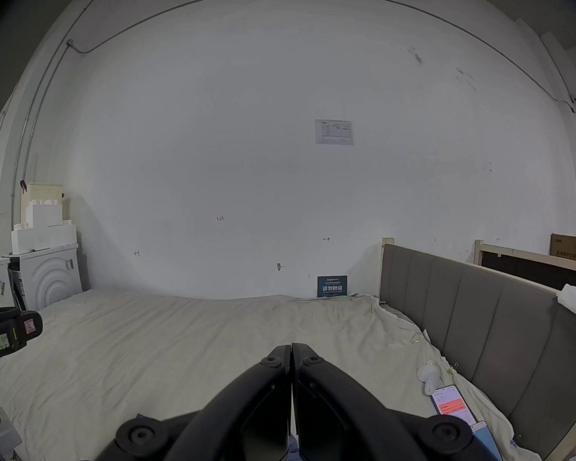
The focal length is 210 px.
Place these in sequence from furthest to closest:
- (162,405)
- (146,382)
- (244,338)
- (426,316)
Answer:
(244,338) → (426,316) → (146,382) → (162,405)

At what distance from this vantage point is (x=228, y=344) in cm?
64.8

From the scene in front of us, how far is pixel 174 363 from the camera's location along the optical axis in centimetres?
51.0

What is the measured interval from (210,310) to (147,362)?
0.477 m

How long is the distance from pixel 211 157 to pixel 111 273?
1.124 metres

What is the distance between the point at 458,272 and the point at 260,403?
646 millimetres

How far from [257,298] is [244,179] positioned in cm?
67.7

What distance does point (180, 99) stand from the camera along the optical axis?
3.872 ft

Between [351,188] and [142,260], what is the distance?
139.6 cm

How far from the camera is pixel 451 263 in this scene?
51.9 centimetres

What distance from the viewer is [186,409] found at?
34.2 cm

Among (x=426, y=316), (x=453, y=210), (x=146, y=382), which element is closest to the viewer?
(x=146, y=382)

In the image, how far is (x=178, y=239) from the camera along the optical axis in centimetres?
120.9

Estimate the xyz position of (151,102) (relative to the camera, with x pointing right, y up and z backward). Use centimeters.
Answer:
(-98.2, 95.1, -118.4)

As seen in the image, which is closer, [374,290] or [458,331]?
[458,331]

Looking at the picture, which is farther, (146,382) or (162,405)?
(146,382)

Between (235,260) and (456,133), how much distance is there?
5.749ft

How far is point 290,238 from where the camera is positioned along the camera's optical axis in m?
1.195

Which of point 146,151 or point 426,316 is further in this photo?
point 146,151

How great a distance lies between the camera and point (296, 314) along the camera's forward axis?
2.980ft

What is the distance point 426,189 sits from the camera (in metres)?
1.161

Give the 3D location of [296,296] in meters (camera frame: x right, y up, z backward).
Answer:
(0.050, -0.383, -1.200)

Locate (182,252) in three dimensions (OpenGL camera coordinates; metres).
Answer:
(-0.649, -0.126, -1.211)
